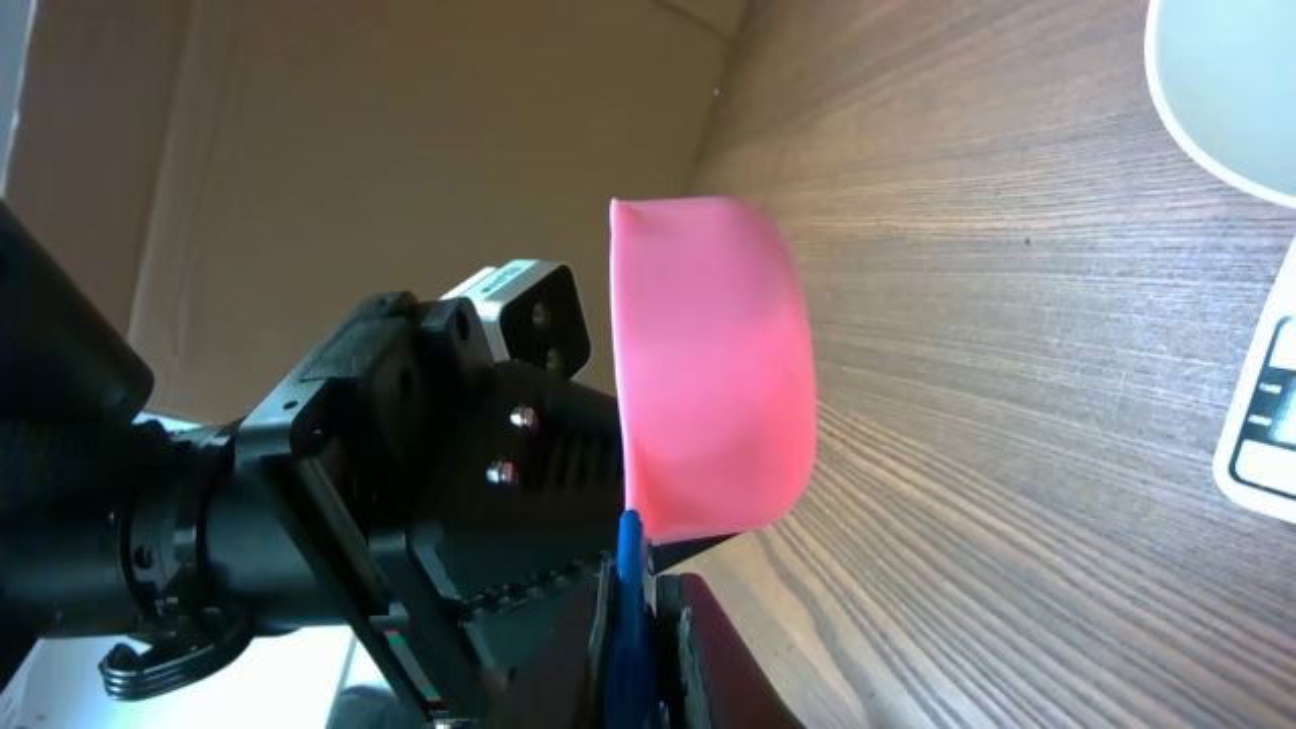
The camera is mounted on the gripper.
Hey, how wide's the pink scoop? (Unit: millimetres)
34 mm
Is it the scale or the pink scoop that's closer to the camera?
the pink scoop
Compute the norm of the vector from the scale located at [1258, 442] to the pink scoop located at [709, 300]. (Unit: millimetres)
208 mm
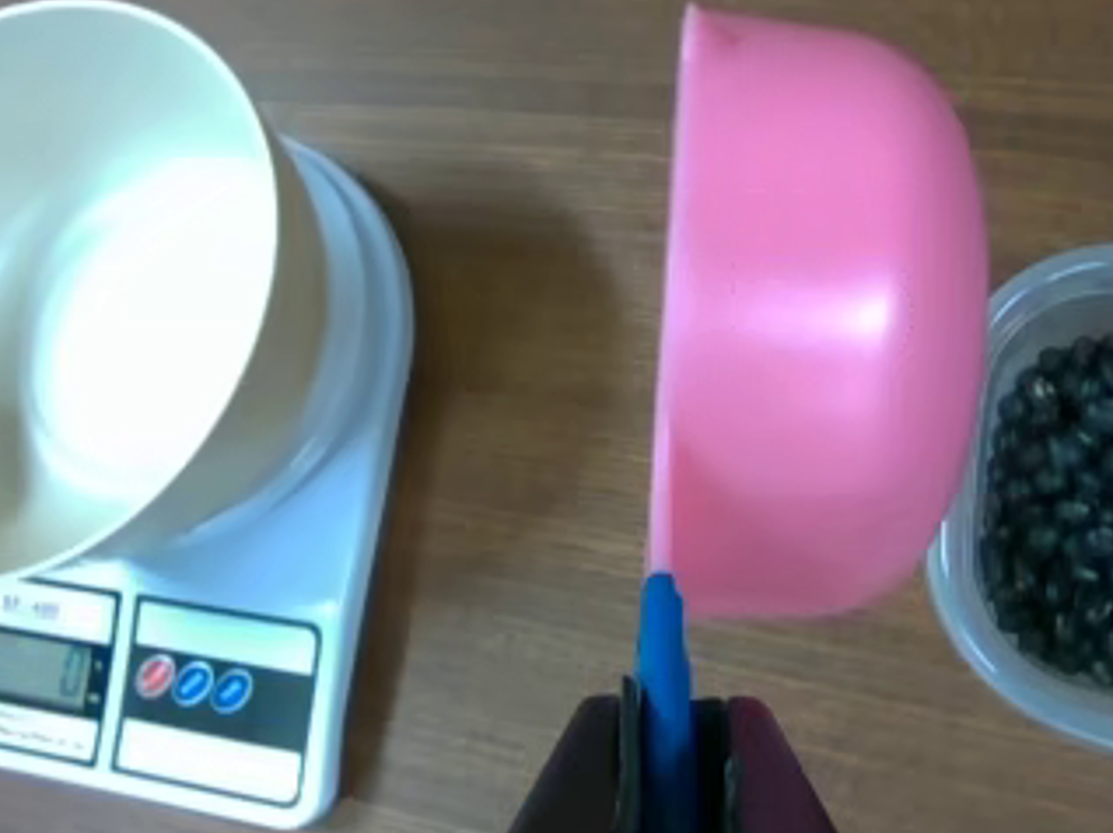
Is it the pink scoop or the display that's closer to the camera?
the pink scoop
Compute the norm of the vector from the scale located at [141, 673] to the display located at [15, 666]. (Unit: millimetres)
48 mm
